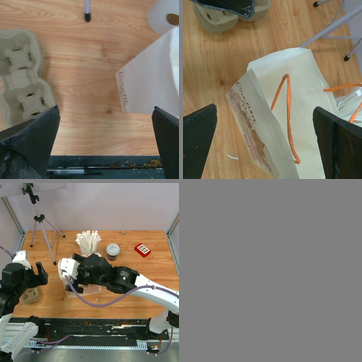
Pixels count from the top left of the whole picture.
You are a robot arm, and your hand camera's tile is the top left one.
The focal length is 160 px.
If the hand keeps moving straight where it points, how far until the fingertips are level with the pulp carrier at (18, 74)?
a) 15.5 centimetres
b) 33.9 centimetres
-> a) 15.5 centimetres
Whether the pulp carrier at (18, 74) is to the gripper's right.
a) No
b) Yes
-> a) No
